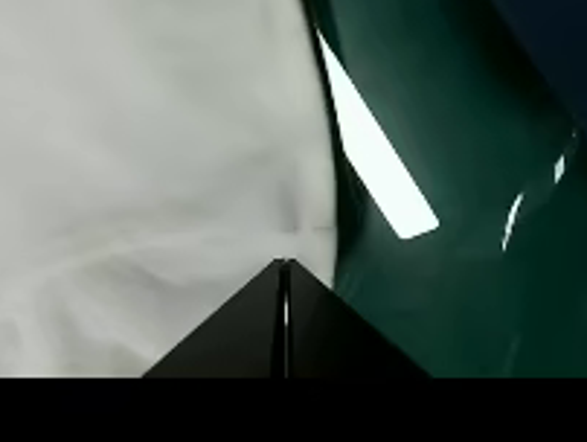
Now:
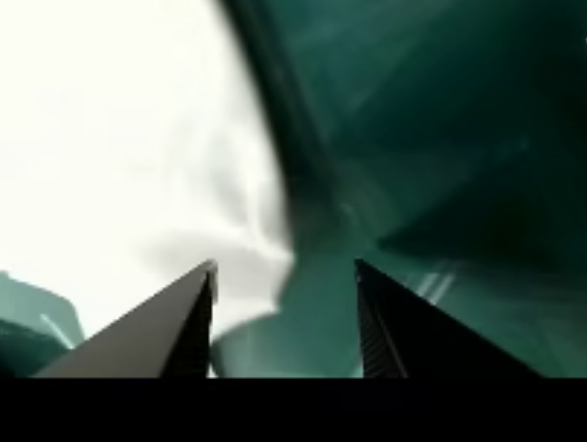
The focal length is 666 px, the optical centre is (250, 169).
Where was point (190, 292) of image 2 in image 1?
on the gripper
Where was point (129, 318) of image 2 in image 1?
on the gripper
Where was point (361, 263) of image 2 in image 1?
on the gripper
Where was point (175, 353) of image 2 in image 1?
on the gripper
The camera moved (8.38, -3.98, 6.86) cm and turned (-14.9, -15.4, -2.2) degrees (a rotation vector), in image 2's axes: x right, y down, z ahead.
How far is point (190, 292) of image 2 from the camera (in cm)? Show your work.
Match in image 1: it moves with the camera, so can't triangulate
Estimated depth: about 14.4 cm
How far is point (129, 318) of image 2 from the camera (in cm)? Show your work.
Match in image 1: it moves with the camera, so can't triangulate
Estimated depth: about 13.1 cm
